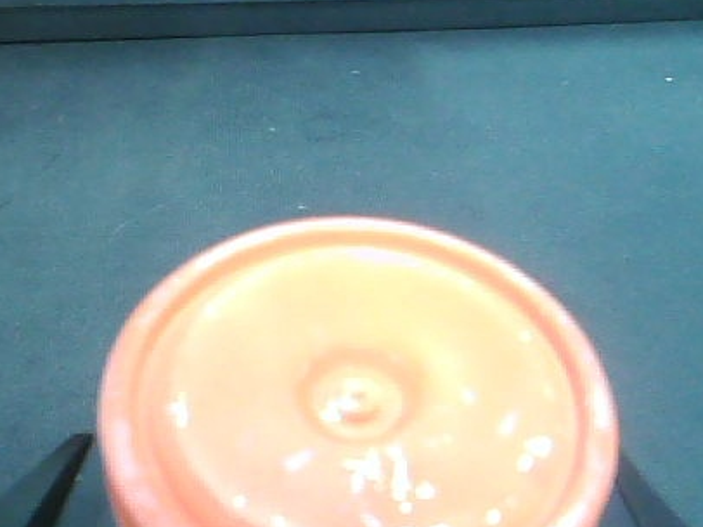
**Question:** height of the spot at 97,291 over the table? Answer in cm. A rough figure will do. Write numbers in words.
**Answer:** zero centimetres

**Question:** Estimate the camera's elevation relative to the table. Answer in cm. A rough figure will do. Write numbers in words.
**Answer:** forty-five centimetres

